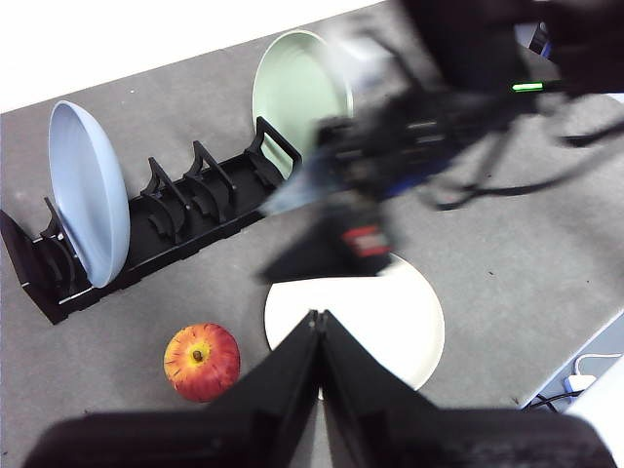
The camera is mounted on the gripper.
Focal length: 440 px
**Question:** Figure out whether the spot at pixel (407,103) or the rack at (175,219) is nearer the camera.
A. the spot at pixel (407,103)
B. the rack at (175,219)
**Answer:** A. the spot at pixel (407,103)

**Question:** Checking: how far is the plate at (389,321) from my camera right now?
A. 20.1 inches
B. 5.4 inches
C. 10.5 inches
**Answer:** A. 20.1 inches

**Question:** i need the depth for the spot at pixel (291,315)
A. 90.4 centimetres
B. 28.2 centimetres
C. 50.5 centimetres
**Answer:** C. 50.5 centimetres

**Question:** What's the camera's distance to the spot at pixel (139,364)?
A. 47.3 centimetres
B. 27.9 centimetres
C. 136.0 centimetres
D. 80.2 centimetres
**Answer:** A. 47.3 centimetres

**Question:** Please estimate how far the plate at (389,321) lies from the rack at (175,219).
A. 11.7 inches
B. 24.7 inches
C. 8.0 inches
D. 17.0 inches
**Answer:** A. 11.7 inches

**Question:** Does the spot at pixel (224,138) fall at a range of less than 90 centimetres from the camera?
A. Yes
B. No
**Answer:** A. Yes

